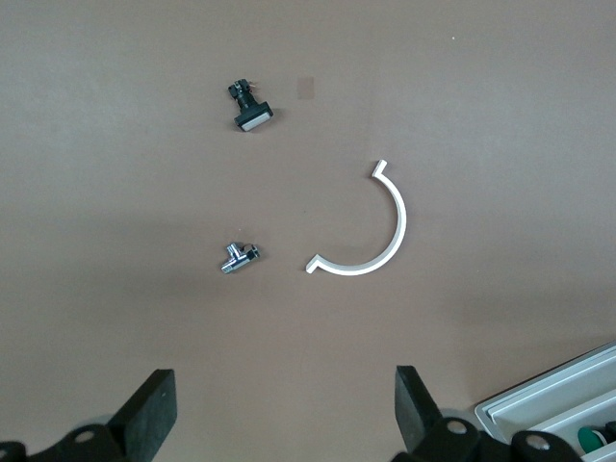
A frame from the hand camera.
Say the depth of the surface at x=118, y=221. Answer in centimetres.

55.6 cm

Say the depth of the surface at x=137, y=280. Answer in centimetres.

57.2 cm

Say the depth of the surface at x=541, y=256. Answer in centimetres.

56.8 cm

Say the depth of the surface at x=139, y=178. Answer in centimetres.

54.5 cm

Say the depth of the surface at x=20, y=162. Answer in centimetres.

53.9 cm

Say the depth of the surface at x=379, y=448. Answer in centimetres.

62.6 cm

